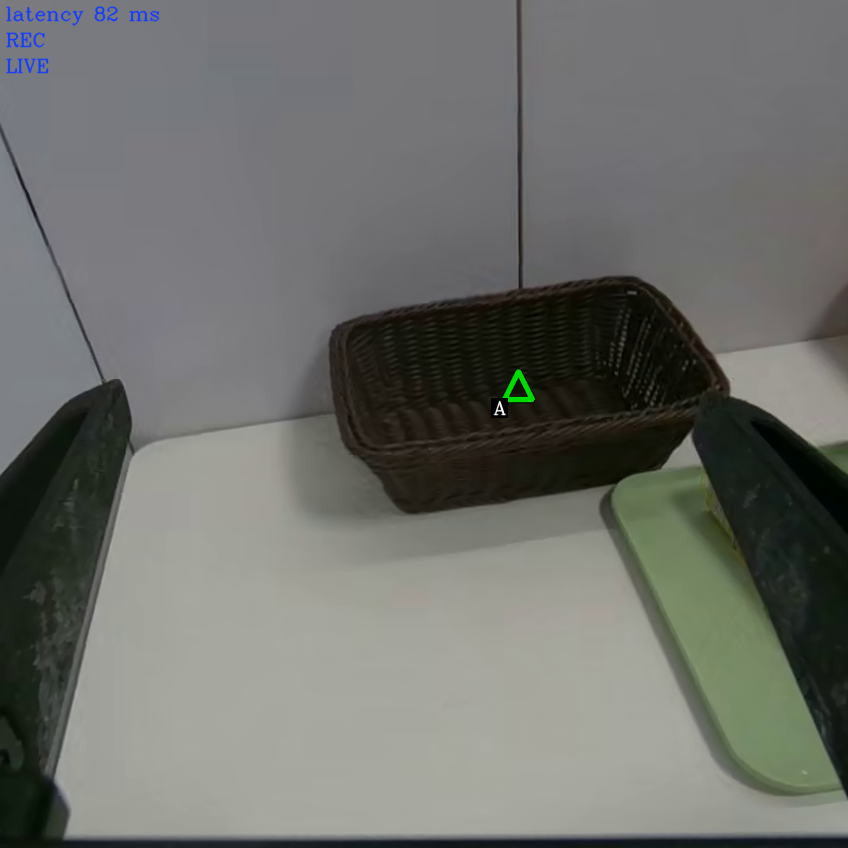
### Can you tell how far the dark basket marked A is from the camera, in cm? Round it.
That's 74 cm.

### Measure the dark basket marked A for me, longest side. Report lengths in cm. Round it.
I'd guess 29 cm.

